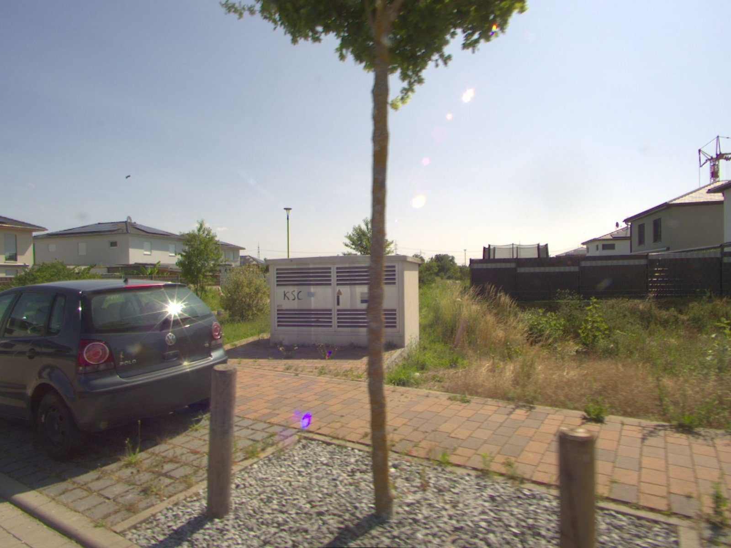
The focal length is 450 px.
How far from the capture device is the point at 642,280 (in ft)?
60.2

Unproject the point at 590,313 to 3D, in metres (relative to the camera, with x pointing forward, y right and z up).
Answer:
(16.72, 8.32, -1.40)

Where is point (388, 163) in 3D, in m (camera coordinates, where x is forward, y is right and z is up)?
(2.49, 0.12, 0.58)

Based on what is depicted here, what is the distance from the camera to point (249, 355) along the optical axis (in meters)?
8.19

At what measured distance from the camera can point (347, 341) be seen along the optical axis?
878cm

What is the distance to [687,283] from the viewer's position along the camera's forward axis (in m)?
18.0

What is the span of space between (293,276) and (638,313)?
1355 centimetres

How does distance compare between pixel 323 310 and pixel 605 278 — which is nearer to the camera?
pixel 323 310

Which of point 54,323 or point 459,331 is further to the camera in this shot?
point 459,331

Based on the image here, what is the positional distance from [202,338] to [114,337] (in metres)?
0.86

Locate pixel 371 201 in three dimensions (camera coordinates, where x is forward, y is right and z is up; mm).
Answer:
(2456, 31, 381)

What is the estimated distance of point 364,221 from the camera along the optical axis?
28163mm

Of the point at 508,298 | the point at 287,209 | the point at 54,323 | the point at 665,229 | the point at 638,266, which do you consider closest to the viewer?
the point at 54,323

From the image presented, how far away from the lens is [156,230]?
48313mm

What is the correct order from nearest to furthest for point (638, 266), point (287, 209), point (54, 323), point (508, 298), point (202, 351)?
1. point (54, 323)
2. point (202, 351)
3. point (508, 298)
4. point (638, 266)
5. point (287, 209)

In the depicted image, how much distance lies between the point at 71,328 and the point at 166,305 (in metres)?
0.97

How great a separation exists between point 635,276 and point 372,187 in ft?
64.1

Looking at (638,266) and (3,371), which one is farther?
(638,266)

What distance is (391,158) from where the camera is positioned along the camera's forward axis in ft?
8.23

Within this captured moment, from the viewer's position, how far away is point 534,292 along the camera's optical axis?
19528 millimetres

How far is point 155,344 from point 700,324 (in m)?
17.7

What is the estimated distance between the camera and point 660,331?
1323cm

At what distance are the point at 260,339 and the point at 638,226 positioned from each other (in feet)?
138
